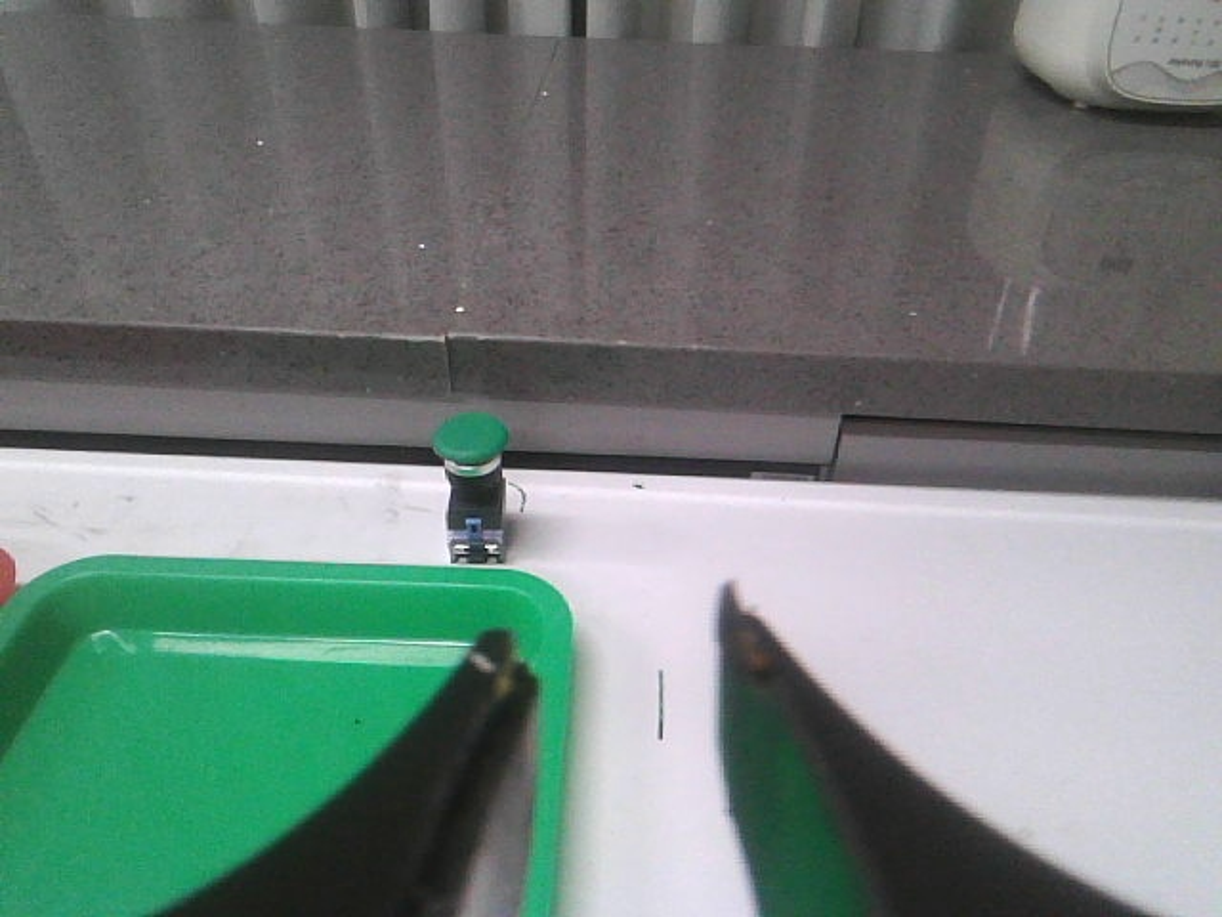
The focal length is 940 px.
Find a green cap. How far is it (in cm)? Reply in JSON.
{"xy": [472, 438], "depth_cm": 47.8}
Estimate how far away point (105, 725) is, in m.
0.419
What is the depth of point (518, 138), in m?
0.772
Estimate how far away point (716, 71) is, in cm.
93.9
